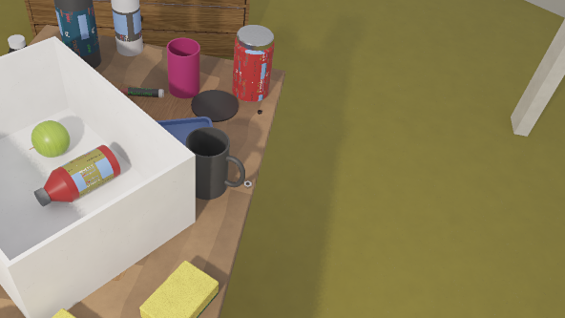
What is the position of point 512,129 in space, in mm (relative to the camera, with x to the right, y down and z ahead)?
(933, -120, 2212)

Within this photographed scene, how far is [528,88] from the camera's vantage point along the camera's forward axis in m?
2.132

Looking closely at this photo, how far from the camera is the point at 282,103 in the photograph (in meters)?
2.161

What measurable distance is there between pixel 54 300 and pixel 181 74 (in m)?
0.532

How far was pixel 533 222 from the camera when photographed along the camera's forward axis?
1.877 m

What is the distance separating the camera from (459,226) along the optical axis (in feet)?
5.986

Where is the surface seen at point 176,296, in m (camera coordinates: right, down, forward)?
(-0.160, 0.207, 0.818)

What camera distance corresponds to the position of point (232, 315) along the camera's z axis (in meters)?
1.509

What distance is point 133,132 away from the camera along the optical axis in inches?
37.21

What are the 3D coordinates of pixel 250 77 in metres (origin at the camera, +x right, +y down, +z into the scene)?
(-0.067, -0.171, 1.145)

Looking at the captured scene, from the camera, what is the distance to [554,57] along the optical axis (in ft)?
6.379

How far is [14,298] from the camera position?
78.4cm

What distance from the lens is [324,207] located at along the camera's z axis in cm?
181.5

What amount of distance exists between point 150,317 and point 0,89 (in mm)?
509
